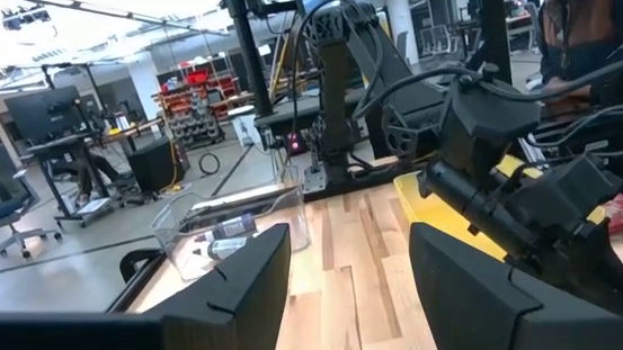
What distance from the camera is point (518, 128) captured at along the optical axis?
0.274 m

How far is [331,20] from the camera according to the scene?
482mm

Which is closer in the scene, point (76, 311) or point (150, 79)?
point (76, 311)

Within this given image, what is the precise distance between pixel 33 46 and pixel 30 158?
4.631 ft

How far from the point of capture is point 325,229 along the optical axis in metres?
0.646

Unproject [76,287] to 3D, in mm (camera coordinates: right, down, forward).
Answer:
(-1798, 860, 2802)

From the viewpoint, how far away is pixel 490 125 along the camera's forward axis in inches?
10.90

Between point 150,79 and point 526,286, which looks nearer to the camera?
point 526,286

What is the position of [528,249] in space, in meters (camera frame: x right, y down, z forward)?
(0.180, 0.062, 0.297)

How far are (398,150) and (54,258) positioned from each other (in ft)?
13.490

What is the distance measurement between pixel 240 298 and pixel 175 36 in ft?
17.371

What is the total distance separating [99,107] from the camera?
186.73 inches

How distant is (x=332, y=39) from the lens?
1.626 feet

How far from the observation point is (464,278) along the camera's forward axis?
7.3 centimetres

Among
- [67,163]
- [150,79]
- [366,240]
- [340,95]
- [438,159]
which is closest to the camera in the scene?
[438,159]

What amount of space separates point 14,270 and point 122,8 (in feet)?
10.198

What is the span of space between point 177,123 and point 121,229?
1740mm

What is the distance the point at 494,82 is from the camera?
0.301 m

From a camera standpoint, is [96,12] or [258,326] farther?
[96,12]

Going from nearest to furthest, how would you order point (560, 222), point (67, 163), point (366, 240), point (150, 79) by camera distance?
point (560, 222), point (366, 240), point (67, 163), point (150, 79)

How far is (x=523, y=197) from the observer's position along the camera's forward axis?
0.300 meters

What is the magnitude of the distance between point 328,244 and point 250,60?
2.133ft

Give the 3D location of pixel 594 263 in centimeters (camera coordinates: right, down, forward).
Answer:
(23.2, 7.3, 29.2)
